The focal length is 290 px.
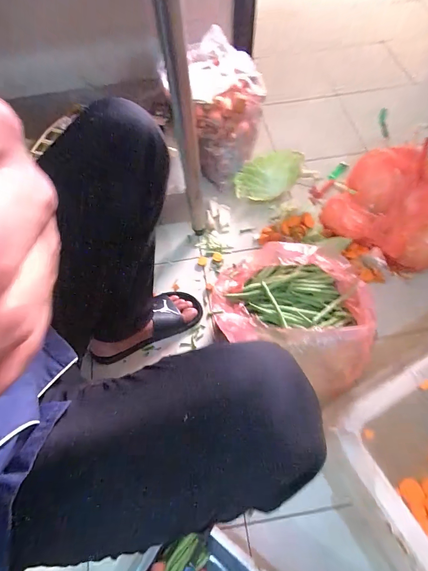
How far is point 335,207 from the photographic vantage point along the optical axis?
2.502 ft

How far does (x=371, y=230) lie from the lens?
68.1 cm

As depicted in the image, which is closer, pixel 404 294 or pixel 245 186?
pixel 404 294

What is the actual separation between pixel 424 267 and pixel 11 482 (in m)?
0.88

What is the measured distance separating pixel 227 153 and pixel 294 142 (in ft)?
2.36

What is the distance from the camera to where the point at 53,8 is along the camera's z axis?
2.006ft

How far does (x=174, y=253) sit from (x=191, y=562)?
647 mm

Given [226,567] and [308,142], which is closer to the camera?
[226,567]

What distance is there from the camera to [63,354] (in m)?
0.37

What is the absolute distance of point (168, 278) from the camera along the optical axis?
77.0cm

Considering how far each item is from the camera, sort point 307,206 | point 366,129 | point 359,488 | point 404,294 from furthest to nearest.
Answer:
point 366,129
point 307,206
point 404,294
point 359,488

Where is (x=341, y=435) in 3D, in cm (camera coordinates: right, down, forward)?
(17.7, 20.9, 39.9)

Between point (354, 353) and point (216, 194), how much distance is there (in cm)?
59.6

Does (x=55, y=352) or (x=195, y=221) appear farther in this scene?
(x=195, y=221)

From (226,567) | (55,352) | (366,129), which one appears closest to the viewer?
(55,352)

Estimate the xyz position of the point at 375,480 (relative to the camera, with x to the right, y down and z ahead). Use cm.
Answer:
(20.5, 24.8, 36.3)

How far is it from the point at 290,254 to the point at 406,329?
1.180 ft

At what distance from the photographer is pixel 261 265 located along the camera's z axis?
60.9 cm

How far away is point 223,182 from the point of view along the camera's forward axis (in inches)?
34.26

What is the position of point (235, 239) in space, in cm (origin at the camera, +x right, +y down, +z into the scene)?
(6.2, -13.1, 82.1)

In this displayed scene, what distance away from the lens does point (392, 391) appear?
1.373ft

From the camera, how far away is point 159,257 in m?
0.81

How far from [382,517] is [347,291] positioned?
372 millimetres
